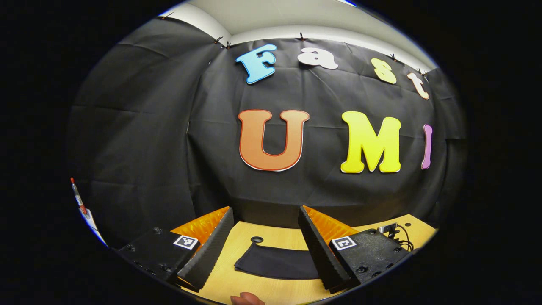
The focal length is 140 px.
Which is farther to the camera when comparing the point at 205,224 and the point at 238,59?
the point at 238,59

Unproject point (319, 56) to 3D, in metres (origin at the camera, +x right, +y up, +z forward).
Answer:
(0.301, 0.672, 0.572)

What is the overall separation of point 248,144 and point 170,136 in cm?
37.5

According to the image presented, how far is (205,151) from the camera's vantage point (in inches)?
23.07

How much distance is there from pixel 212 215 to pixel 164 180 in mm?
545

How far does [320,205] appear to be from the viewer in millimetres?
510

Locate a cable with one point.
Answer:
(407, 243)

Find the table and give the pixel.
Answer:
(253, 288)

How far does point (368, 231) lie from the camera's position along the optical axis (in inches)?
2.46

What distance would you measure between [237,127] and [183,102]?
0.333 m

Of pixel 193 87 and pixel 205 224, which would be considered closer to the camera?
pixel 205 224

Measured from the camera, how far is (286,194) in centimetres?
54.2

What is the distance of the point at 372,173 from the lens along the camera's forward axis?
48.4cm

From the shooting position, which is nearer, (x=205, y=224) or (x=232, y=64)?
(x=205, y=224)

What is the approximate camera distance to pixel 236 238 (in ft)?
1.616

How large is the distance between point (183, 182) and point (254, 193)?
14.14 inches

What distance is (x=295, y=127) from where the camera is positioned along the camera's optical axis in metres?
0.560

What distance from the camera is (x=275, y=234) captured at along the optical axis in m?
0.549

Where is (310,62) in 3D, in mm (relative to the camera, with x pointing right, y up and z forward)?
(232, 592, 576)
